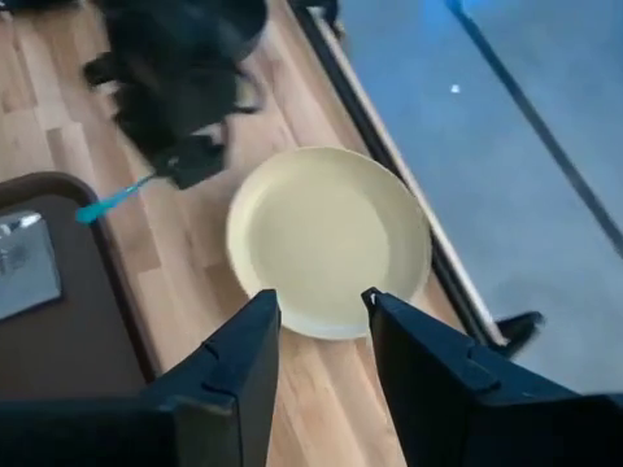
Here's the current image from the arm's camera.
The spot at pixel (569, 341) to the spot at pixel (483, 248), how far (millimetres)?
428 millimetres.
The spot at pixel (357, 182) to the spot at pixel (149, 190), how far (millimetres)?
275 millimetres.
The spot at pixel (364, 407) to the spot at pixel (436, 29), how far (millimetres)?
2021 millimetres.
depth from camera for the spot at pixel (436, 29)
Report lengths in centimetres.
203.6 centimetres.
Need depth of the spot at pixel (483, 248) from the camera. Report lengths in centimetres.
159.6 centimetres.
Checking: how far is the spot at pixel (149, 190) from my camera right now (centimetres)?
53.0 centimetres.
